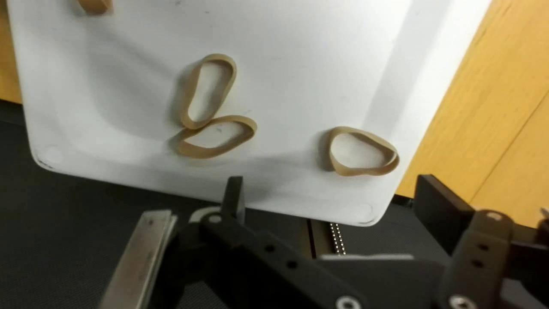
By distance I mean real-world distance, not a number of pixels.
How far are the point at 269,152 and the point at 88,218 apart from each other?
0.705 ft

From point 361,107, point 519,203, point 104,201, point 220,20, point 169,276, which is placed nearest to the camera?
point 169,276

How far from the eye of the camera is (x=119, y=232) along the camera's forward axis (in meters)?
0.313

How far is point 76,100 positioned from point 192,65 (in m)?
0.083

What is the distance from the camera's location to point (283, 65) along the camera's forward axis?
20.0 centimetres

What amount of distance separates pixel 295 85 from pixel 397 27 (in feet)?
0.228

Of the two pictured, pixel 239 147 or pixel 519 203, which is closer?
pixel 239 147

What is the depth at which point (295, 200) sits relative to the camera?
0.246 m

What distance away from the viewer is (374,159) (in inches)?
8.96

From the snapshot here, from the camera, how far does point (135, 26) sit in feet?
0.623

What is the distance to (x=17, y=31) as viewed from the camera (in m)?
0.191

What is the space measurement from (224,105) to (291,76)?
0.162ft

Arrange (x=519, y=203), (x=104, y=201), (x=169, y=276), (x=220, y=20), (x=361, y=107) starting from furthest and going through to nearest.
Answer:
(x=519, y=203)
(x=104, y=201)
(x=361, y=107)
(x=220, y=20)
(x=169, y=276)

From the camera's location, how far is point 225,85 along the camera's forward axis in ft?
0.676

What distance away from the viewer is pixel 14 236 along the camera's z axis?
11.50 inches

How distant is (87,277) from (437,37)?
1.086 ft

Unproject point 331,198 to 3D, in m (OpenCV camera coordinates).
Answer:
(0.044, 0.034, 0.244)

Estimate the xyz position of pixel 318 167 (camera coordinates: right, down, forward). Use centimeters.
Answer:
(3.2, 0.9, 23.3)

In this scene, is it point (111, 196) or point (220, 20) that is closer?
point (220, 20)

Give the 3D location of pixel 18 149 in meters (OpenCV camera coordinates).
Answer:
(-0.292, -0.006, 0.360)

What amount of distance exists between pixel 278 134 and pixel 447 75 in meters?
0.115

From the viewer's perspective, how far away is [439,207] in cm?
13.4
